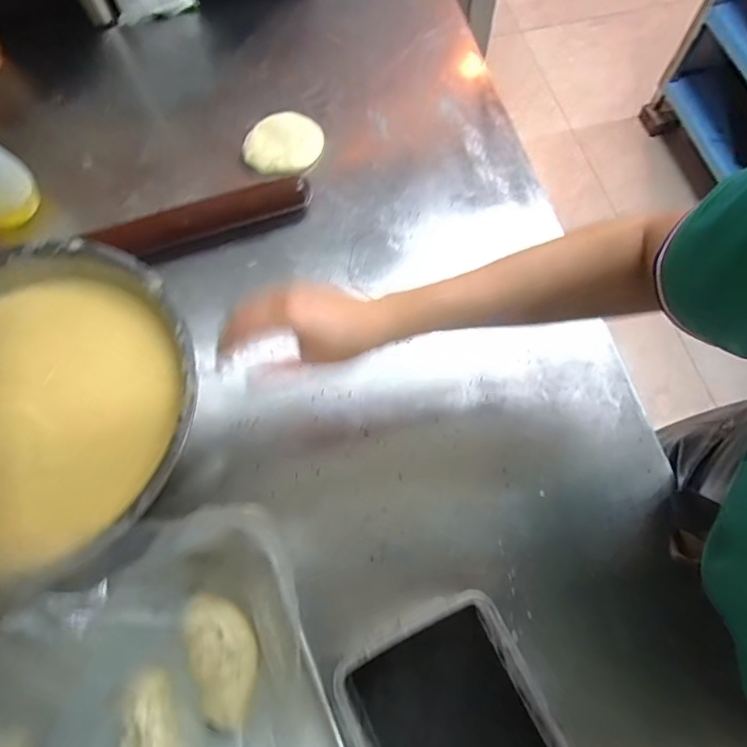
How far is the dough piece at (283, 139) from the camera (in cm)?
64.2
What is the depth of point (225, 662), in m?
0.41
